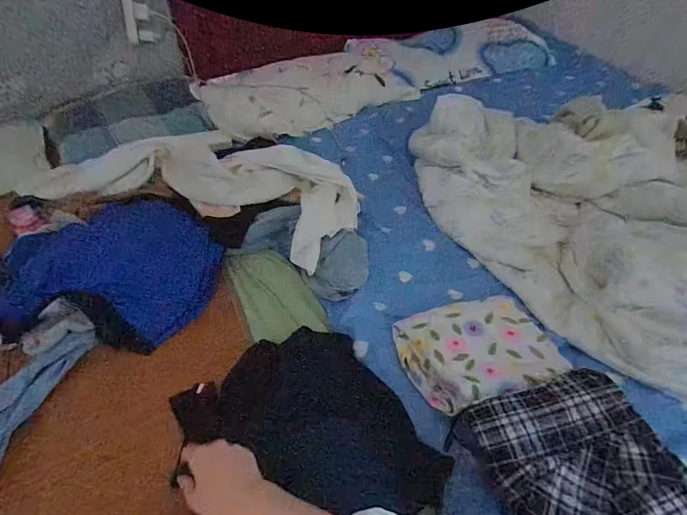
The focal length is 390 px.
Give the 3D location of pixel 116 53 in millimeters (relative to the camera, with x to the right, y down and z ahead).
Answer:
(-799, -715, 1338)

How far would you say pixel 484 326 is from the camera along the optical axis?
2.313ft

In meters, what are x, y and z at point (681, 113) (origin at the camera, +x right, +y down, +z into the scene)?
(0.983, -0.419, 1.165)

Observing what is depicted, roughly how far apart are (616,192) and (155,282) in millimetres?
1028

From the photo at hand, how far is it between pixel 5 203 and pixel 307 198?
81.5 cm

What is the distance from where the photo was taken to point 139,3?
130.8 cm

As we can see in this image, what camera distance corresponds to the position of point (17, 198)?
1.02 metres

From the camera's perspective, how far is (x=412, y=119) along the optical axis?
1316mm

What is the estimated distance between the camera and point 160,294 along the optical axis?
0.82 meters

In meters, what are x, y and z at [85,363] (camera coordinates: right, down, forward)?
(-0.497, 0.204, 0.732)

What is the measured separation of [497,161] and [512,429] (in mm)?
730

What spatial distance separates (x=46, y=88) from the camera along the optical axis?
125.1 centimetres

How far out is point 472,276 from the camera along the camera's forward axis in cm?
84.4

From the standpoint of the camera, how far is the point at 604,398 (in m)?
0.54

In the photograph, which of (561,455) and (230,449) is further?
(561,455)

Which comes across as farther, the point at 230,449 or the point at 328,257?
the point at 328,257

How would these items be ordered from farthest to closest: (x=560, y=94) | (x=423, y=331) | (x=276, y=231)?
(x=560, y=94) > (x=276, y=231) > (x=423, y=331)

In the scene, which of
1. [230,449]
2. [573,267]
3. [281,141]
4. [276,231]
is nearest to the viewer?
[230,449]

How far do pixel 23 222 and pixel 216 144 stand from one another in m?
0.57

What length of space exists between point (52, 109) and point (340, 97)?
986 mm

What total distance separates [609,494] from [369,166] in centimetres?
90.8

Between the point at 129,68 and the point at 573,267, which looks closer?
the point at 573,267

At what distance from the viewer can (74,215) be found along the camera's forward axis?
914 mm
